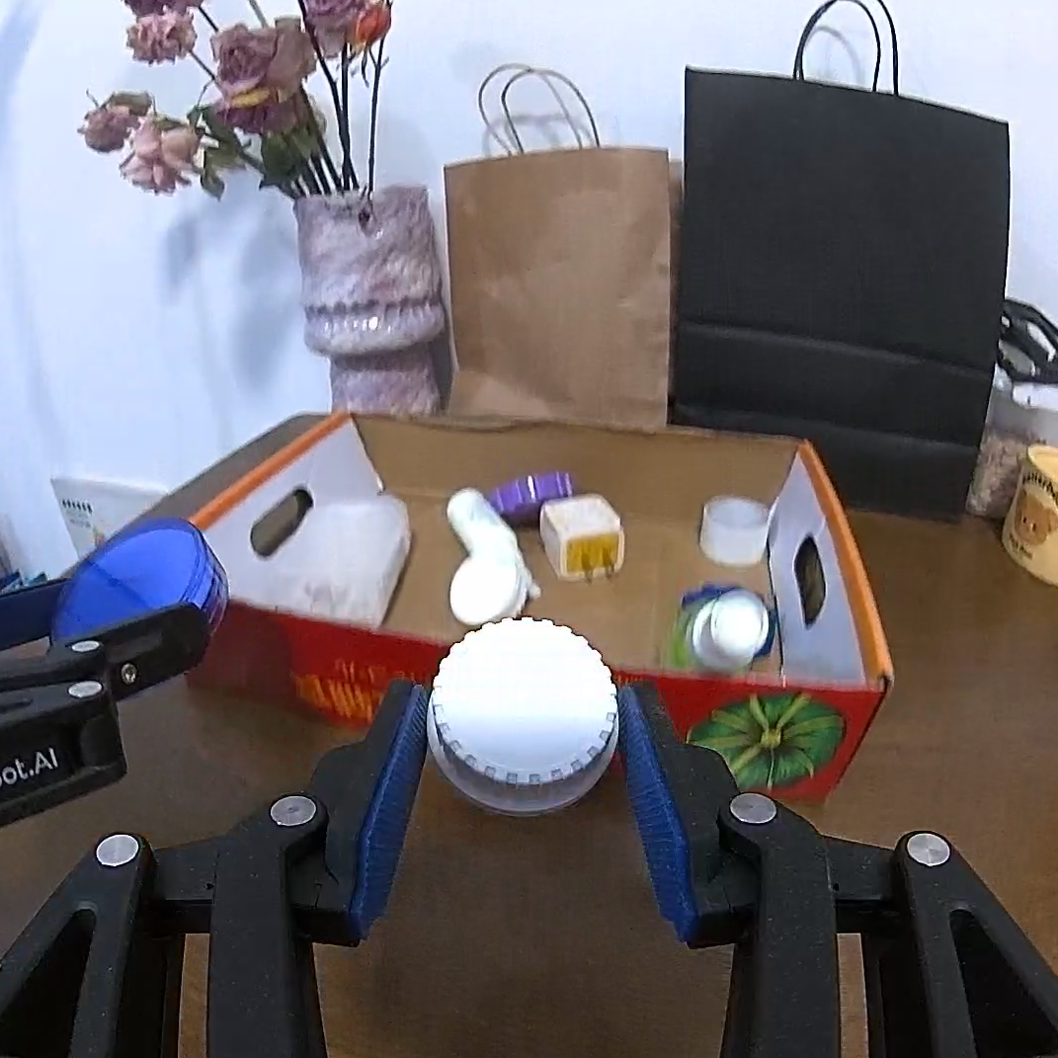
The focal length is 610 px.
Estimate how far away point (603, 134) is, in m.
0.450
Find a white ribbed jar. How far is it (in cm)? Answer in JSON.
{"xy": [525, 712], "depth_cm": 11.2}
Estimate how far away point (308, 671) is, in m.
0.243
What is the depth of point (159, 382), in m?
0.747
